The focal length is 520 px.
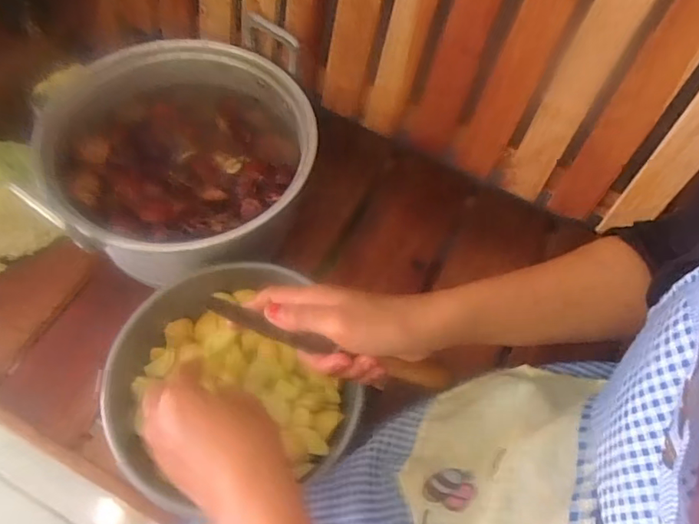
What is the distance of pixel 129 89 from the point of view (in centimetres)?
52.7

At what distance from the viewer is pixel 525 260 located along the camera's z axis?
59.8 centimetres

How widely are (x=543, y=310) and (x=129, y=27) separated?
1.793 ft

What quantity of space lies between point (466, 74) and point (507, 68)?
0.040 meters

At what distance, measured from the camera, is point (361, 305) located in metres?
0.359

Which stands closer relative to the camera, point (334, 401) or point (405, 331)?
point (405, 331)

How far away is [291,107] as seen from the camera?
503 millimetres

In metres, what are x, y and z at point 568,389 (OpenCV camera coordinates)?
(0.155, 0.090, 0.371)

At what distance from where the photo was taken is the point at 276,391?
1.472 feet

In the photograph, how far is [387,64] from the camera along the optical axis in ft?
1.626

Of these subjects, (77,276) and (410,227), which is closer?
(77,276)

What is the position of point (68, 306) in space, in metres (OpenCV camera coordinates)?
(-0.293, 0.046, 0.545)

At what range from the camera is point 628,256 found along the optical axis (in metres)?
0.375

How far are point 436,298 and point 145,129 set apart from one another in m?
0.355

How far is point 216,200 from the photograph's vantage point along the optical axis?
0.484 m

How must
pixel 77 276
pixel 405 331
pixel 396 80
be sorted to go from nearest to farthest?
pixel 405 331, pixel 396 80, pixel 77 276

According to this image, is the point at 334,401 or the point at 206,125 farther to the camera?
the point at 206,125

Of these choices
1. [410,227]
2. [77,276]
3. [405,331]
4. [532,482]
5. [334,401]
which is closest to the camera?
[532,482]

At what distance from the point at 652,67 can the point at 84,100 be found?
500 millimetres

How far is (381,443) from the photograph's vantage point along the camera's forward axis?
14.98 inches

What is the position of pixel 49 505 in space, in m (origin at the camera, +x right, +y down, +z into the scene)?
(-0.450, 0.365, 0.784)

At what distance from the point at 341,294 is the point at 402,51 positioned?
25.5 centimetres

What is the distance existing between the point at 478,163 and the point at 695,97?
0.599ft
